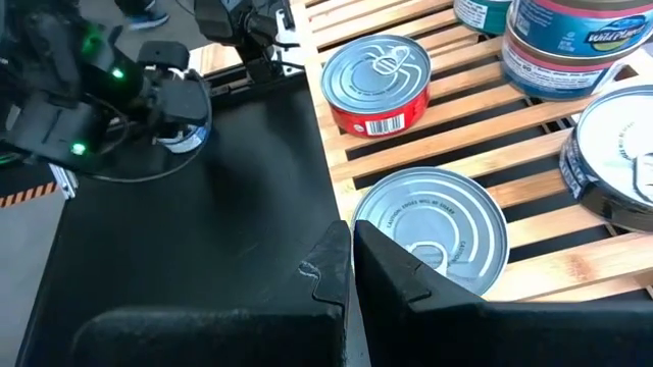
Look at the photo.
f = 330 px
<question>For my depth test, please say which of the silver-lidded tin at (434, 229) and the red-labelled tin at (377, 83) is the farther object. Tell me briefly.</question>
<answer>The red-labelled tin.</answer>
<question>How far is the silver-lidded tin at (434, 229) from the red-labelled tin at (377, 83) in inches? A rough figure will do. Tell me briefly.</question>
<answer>approx 5 inches</answer>
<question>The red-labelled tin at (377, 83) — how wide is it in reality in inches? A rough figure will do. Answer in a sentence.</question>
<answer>It's about 3 inches across.</answer>
